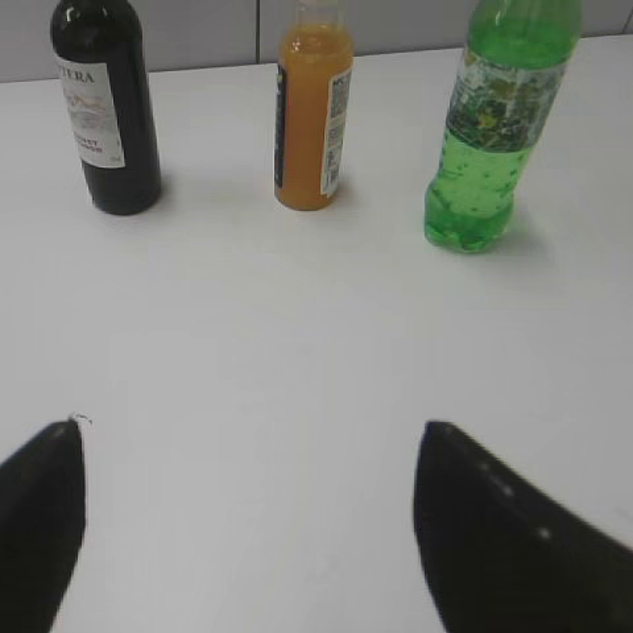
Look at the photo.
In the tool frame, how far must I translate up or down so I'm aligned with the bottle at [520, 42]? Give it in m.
up 0.078m
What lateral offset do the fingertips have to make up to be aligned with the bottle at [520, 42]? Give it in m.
right 0.146m
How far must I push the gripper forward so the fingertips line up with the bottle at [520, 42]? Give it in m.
about 0.269m
